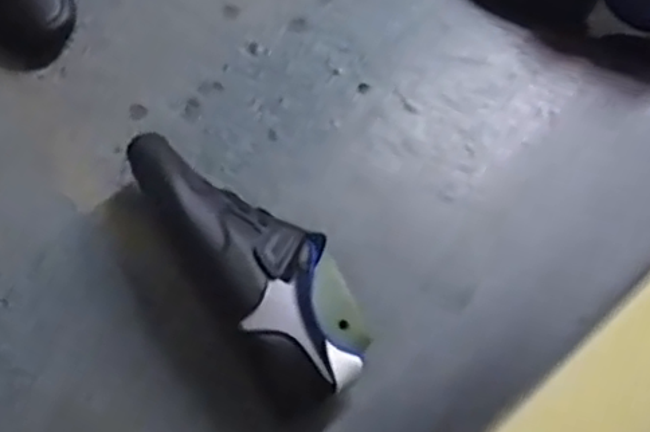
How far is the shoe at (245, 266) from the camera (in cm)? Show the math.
Edges: (139, 186), (370, 338)
True size parallel to the image plane ~ 18.4 cm
Apparent size = sqrt((370 - 139)**2 + (338 - 186)**2) = 277 px
Focal length ~ 770 px
Distance from the camera = focal length * true size / apparent size = 770 * 18.4 / 277 = 51.1 cm
